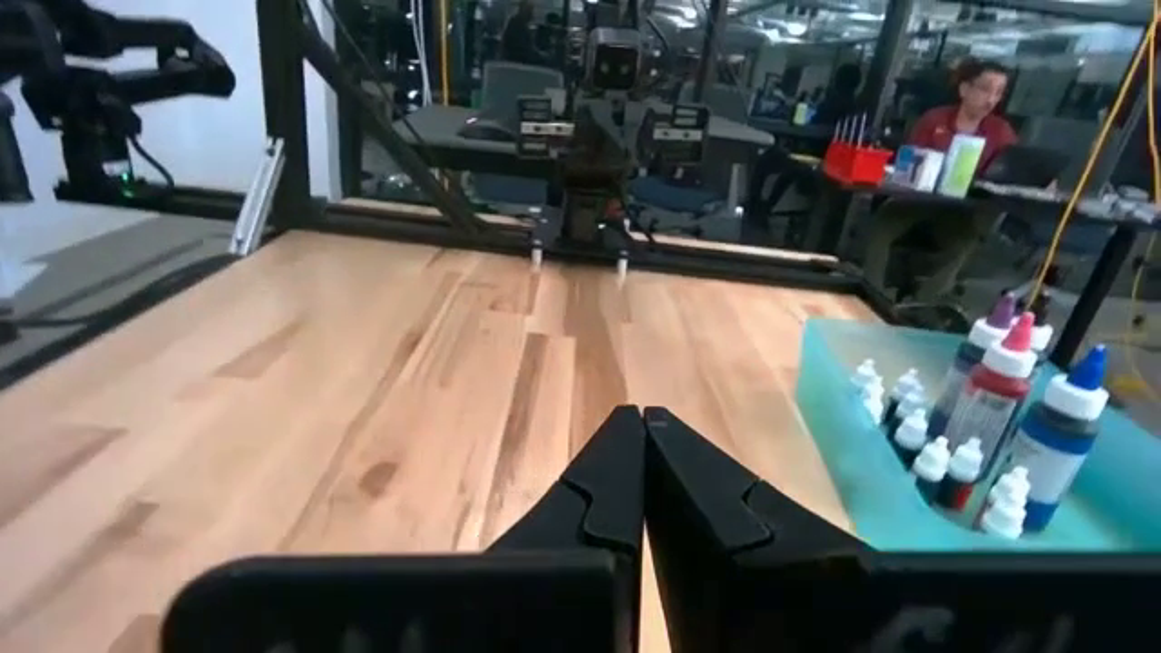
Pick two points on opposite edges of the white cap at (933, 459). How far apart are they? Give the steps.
Real size ≈ 2.7 cm
Edge pixels: (922, 477), (946, 441)
Size in the image = √((946 - 922)² + (477 - 441)²) = 43 px
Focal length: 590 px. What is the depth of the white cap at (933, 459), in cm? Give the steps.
Depth = focal length · real size / size in the image = 590 · 2.7 / 43 = 37.0 cm
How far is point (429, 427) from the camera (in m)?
0.395
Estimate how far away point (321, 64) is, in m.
0.681
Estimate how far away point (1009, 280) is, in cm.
328.9
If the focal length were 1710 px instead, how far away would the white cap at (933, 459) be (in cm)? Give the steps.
Depth = focal length · real size / size in the image = 1710 · 2.7 / 43 = 107.4 cm
